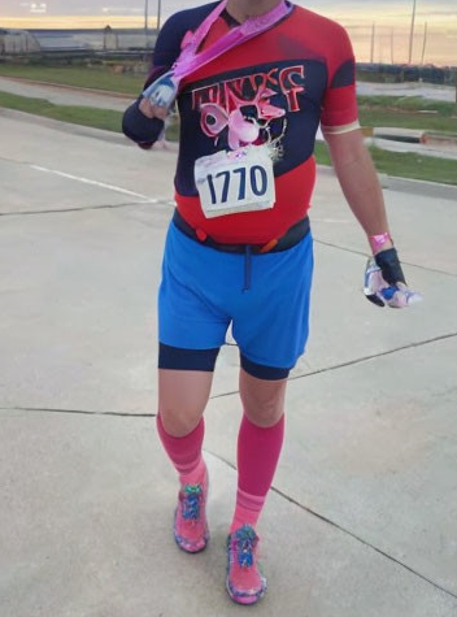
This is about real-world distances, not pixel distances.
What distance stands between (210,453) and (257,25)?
182 cm

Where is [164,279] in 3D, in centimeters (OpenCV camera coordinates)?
(-20, -9, 264)

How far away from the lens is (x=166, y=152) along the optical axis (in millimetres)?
12994

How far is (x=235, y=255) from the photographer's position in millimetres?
2473

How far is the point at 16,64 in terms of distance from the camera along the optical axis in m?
41.5

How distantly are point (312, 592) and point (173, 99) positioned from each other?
1549mm

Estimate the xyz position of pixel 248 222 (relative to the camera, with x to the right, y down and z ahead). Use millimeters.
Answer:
(58, -250, 2430)

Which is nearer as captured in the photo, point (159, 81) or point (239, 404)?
point (159, 81)

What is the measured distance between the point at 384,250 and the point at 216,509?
115 centimetres

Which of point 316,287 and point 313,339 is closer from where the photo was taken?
point 313,339

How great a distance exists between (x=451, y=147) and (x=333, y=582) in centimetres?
1430

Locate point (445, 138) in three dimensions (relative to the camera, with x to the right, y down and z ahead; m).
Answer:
(4.38, -3.44, 16.99)

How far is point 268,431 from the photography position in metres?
2.73

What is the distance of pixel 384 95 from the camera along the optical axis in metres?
31.0

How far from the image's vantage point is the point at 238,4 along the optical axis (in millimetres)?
2376

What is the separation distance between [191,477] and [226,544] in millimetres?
276

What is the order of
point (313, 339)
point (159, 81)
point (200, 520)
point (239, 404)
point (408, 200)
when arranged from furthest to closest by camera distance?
point (408, 200)
point (313, 339)
point (239, 404)
point (200, 520)
point (159, 81)

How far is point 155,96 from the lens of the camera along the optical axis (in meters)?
2.28

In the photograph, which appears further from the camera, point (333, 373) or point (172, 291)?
point (333, 373)

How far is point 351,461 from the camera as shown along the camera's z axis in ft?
11.3

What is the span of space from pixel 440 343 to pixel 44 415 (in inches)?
92.6

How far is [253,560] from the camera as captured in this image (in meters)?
2.64

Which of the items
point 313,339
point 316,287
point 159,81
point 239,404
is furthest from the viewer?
point 316,287
